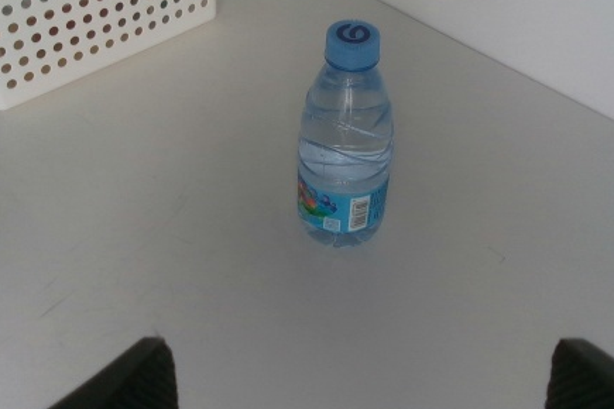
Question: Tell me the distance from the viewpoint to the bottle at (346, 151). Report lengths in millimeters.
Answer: 402

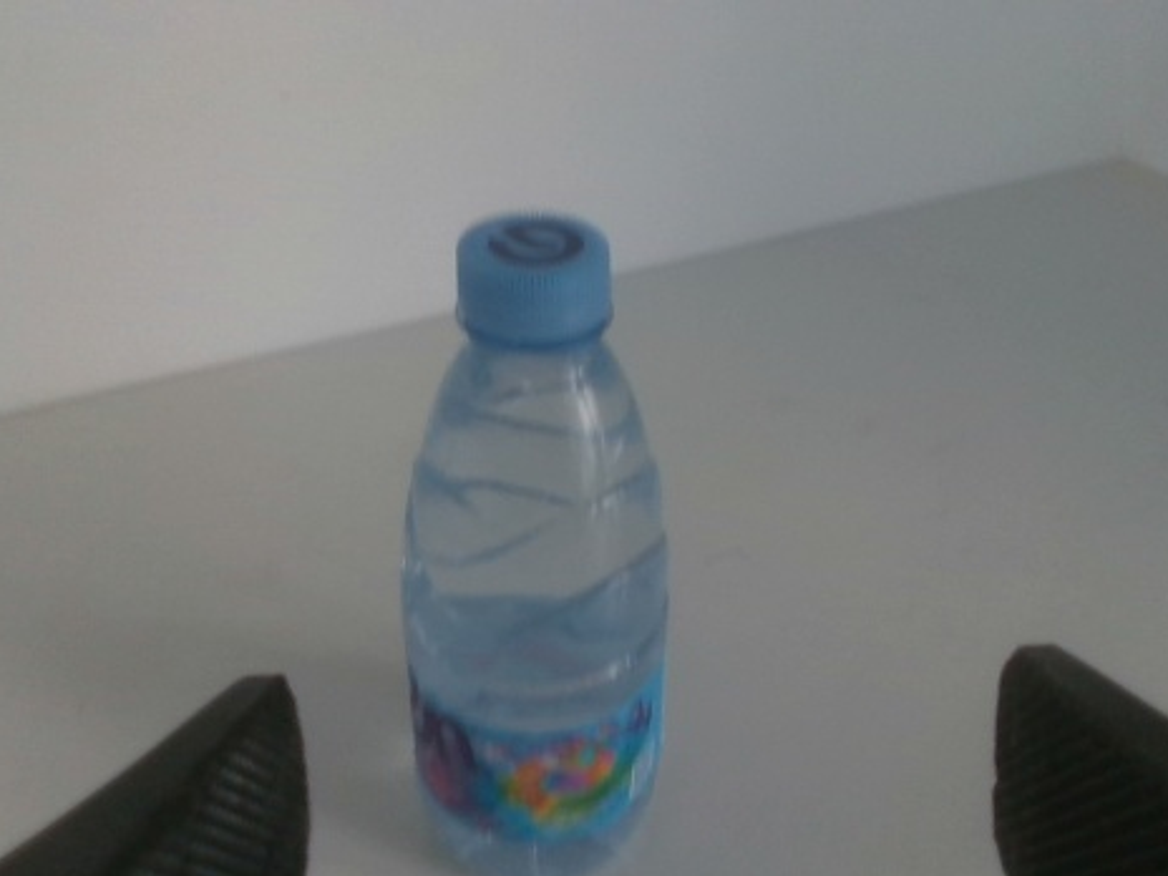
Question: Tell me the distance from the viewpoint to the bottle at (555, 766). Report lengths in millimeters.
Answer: 280

